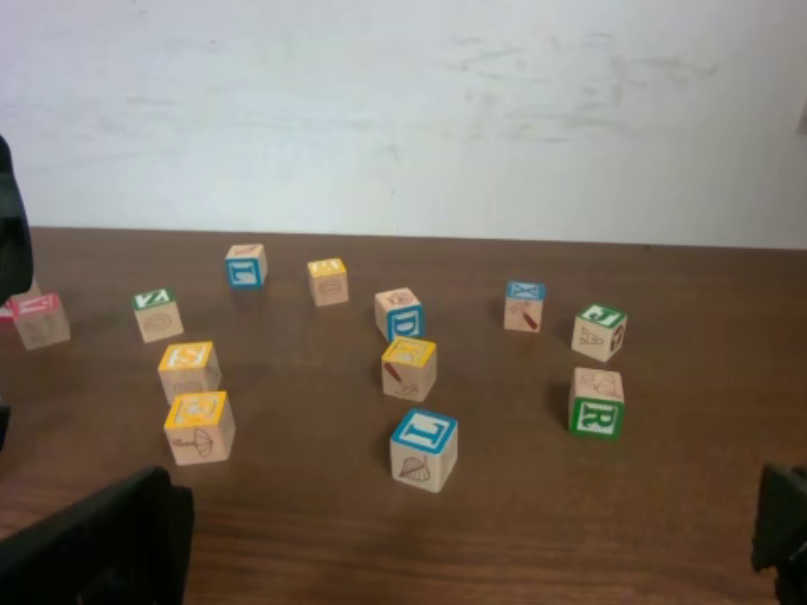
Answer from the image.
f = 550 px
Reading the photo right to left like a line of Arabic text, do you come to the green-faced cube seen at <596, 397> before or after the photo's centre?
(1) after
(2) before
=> 2
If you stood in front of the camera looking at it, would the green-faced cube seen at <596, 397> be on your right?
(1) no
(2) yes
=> 1
